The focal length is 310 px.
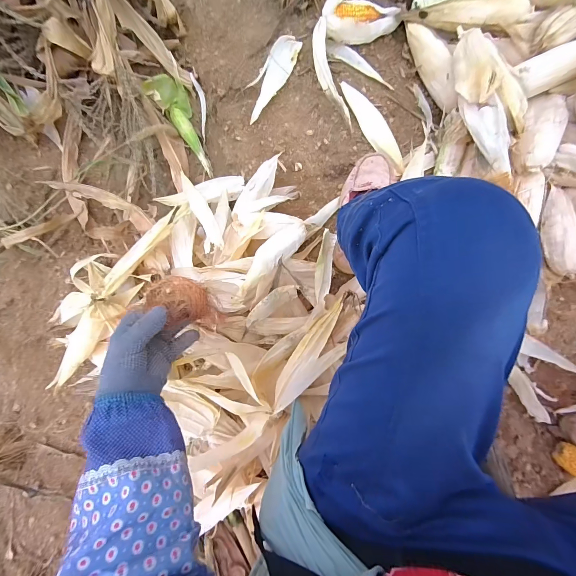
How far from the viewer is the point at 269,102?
67.9cm

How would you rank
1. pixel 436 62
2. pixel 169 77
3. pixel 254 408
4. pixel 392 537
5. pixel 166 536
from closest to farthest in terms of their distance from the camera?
pixel 392 537 < pixel 166 536 < pixel 254 408 < pixel 436 62 < pixel 169 77

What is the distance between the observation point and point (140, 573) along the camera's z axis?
24.7 cm

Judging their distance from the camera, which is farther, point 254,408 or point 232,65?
point 232,65

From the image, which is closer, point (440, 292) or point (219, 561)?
point (440, 292)

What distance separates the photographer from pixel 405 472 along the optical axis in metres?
0.241

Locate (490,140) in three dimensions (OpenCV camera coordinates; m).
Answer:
(0.340, -0.247, 0.520)

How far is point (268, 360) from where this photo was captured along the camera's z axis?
545 millimetres

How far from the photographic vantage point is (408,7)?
625 millimetres

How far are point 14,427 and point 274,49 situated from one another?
3.559 ft

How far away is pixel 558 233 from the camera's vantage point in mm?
588

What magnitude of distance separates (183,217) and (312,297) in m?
0.329

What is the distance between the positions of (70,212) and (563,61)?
1.108 m

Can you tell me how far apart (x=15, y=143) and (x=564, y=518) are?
1.299 metres

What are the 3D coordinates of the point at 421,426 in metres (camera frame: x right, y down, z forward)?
(0.098, 0.102, 0.230)

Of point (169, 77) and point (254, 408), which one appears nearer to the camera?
point (254, 408)

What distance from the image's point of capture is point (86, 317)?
1.990ft

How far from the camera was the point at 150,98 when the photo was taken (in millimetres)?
748

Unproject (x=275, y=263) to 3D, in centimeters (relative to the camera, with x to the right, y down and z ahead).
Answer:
(-2.2, -4.3, 55.1)

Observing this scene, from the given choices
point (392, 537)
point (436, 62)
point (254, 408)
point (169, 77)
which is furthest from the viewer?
point (169, 77)

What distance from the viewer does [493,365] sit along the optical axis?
0.708 feet

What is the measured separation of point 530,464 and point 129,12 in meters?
1.330

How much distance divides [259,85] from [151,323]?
595 mm
